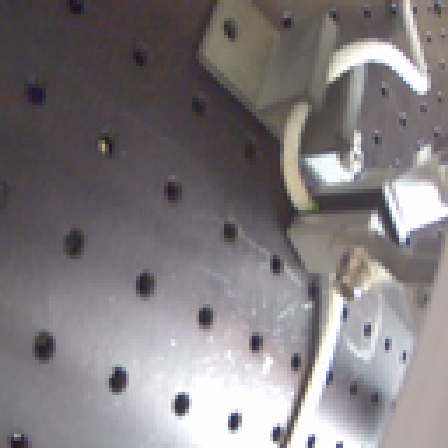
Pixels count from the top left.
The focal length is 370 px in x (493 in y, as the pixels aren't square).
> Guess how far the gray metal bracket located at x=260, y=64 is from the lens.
about 13 cm
